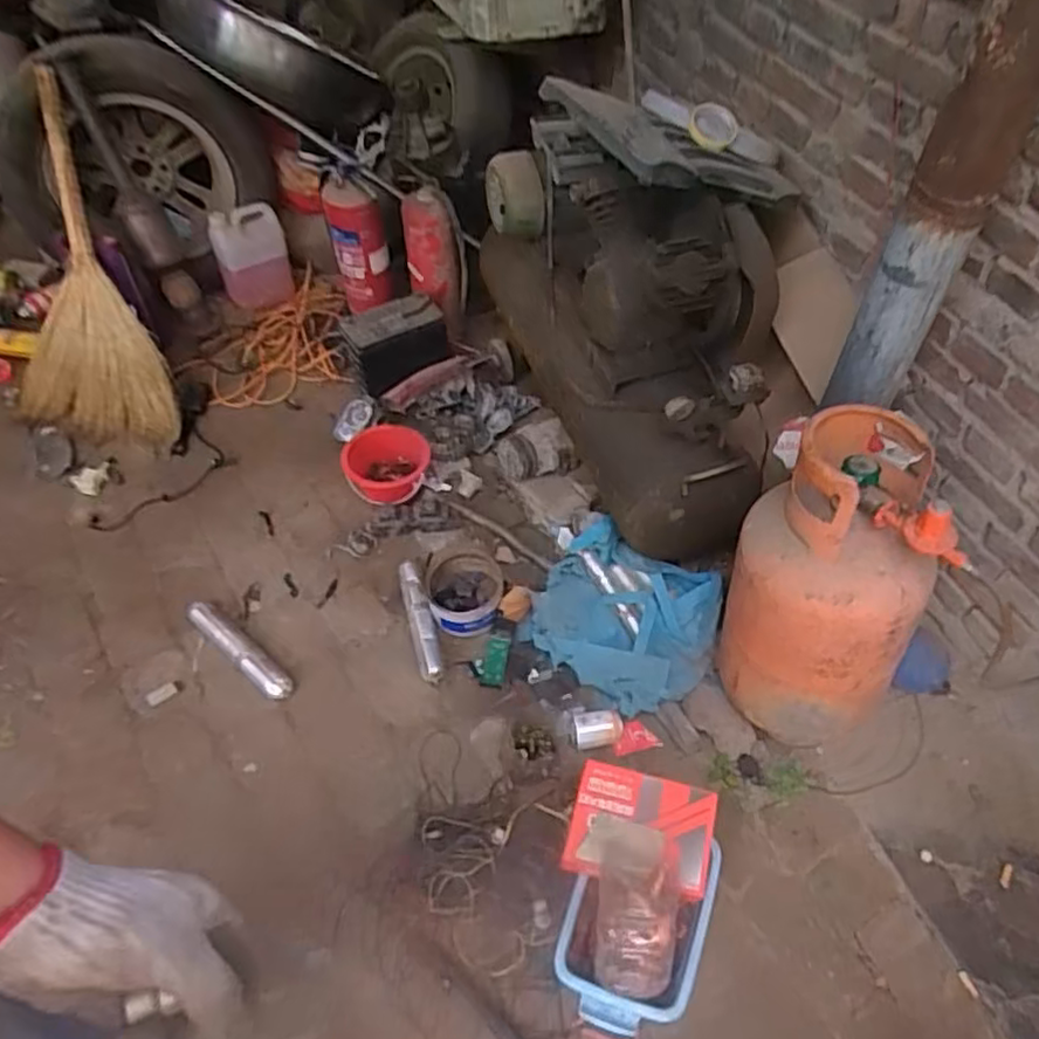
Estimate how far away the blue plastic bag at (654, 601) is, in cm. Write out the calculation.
Edge pixels: (546, 579), (710, 665)
True size: about 36.0 cm
Size in pixels = sqrt((710 - 546)^2 + (665 - 579)^2) = 185 px
Focal length: about 760 px
Distance = focal length * true size / size in pixels = 760 * 36.0 / 185 = 147.9 cm
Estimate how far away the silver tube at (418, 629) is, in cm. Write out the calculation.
Edge pixels: (405, 561), (435, 682)
True size: about 24.5 cm
Size in pixels = sqrt((435 - 405)^2 + (682 - 561)^2) = 125 px
Distance = focal length * true size / size in pixels = 760 * 24.5 / 125 = 149.0 cm
